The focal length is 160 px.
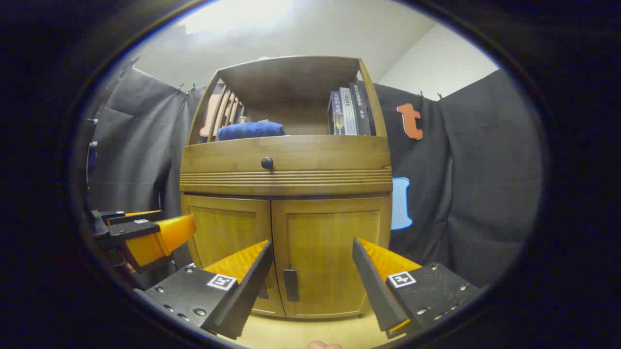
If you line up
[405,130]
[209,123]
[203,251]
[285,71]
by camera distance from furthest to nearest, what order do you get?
[405,130], [209,123], [285,71], [203,251]

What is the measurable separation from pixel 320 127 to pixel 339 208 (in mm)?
494

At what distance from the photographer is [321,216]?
0.302 metres

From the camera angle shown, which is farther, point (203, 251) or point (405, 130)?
point (405, 130)

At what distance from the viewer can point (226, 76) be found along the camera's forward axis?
0.429m

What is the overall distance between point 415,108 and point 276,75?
91.1 cm

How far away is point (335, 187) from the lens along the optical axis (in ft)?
0.993

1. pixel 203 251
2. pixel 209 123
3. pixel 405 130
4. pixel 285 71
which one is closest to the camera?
pixel 203 251

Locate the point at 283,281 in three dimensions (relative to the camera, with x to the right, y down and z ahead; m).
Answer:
(-0.064, 0.272, 0.283)

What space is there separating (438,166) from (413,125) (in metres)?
0.333

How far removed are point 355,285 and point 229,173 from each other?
42.2 cm

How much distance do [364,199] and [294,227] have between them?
156 mm

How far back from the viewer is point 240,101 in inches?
24.69

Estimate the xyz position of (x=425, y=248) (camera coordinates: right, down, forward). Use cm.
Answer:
(73.4, 51.5, 70.1)

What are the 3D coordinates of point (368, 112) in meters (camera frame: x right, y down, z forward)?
(0.185, -0.242, 0.435)

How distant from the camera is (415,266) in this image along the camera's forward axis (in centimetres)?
7.7

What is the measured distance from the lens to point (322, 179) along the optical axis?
1.002 ft

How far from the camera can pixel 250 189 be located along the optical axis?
301mm

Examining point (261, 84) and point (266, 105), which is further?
point (266, 105)

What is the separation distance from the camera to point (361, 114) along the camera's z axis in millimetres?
440

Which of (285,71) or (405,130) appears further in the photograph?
(405,130)

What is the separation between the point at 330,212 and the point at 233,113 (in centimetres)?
61.8

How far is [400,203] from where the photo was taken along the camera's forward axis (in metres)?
0.717
